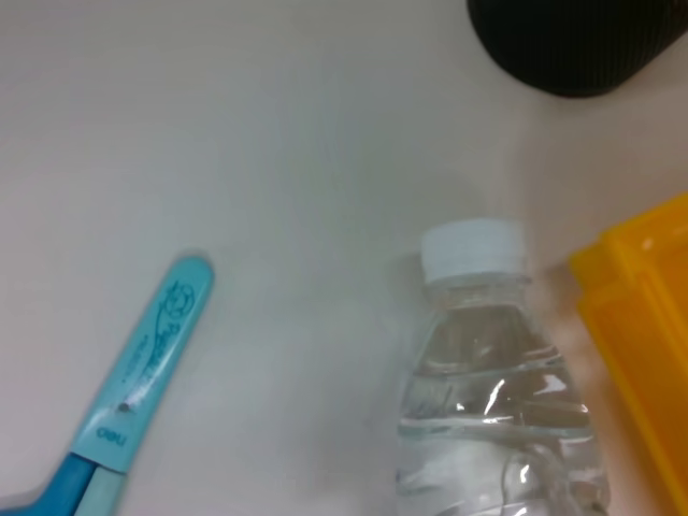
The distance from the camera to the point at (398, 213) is 9.1 inches.
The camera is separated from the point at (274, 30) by 9.4 inches.
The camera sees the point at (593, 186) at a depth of 9.7 inches.
